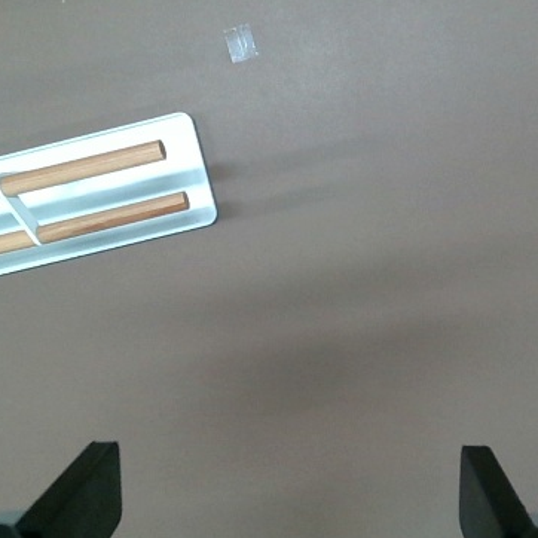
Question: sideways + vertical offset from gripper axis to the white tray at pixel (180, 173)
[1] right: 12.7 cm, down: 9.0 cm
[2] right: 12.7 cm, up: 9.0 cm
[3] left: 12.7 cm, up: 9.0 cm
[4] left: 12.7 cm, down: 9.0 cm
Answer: 3

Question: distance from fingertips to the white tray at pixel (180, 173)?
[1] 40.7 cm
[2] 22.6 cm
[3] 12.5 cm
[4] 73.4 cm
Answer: 1

